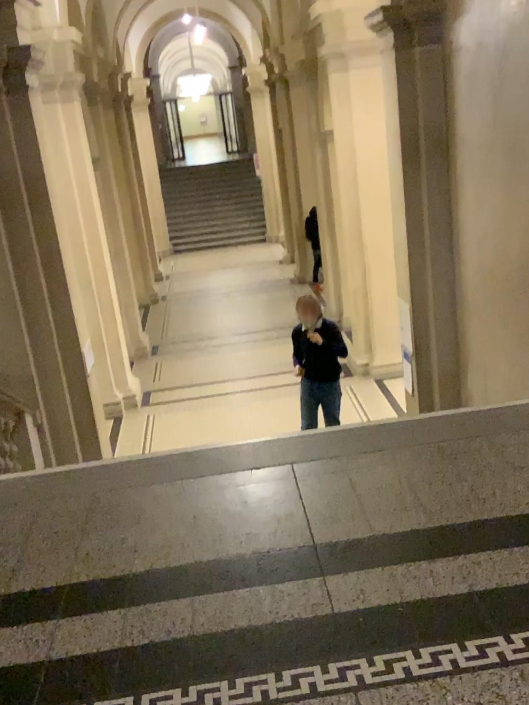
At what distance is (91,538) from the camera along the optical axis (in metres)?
3.01

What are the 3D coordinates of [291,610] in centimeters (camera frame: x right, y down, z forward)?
(8, 74, 241)

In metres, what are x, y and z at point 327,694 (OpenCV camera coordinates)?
(0.15, 0.83, 2.04)

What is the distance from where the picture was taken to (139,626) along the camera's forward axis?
240cm

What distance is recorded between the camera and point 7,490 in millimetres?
3472

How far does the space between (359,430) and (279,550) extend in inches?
38.7

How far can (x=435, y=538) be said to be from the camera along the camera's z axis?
8.83 feet

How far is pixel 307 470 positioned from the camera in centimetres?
333

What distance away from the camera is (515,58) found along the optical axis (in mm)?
4991

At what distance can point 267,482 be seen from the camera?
3.26m

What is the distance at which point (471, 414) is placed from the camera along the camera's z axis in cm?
367

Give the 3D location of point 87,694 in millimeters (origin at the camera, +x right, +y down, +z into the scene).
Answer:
(-452, 874, 2154)

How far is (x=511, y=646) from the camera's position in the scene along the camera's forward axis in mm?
2098
